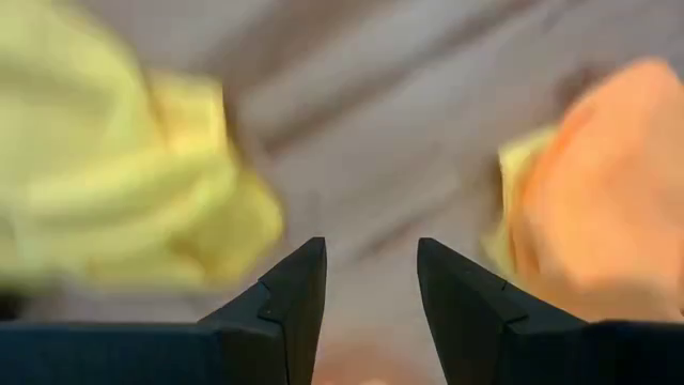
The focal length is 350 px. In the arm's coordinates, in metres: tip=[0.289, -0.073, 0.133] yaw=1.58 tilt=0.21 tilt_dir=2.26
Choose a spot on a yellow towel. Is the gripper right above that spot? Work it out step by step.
Yellow towel: at (139, 210)
Where the gripper would land: (326, 179)
Gap right in the picture ≈ -0.115 m
Gap up in the picture ≈ -0.009 m
Picture right, in the arm's axes = (cos(yaw), sin(yaw)) = (cos(1.58), sin(1.58)) = (-0.009, 1.000)
Picture up, in the arm's axes = (-sin(yaw), cos(yaw)) = (-1.000, -0.009)
Move = gap right · picture right + gap up · picture up = -0.115 · (-0.009, 1.000) + (-0.009) · (-1.000, -0.009) = (0.010, -0.115) m
New position = tip + move = (0.289, -0.073) + (0.010, -0.115) = (0.299, -0.188) m
Length of the move = √(0.010² + (-0.115)²) = 0.115 m
Lined up (within 0.02 m)? 0.115 ≥ 0.02, so no
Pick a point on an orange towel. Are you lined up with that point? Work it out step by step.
Orange towel: at (596, 215)
Where the gripper would land: (326, 179)
Gap right in the picture ≈ 0.157 m
Gap up in the picture ≈ -0.014 m
Picture right, in the arm's axes = (cos(yaw), sin(yaw)) = (cos(1.58), sin(1.58)) = (-0.009, 1.000)
Picture up, in the arm's axes = (-sin(yaw), cos(yaw)) = (-1.000, -0.009)
Move = gap right · picture right + gap up · picture up = 0.157 · (-0.009, 1.000) + (-0.014) · (-1.000, -0.009) = (0.013, 0.157) m
New position = tip + move = (0.289, -0.073) + (0.013, 0.157) = (0.302, 0.084) m
Length of the move = √(0.013² + 0.157²) = 0.158 m
Lined up (within 0.02 m)? 0.158 ≥ 0.02, so no
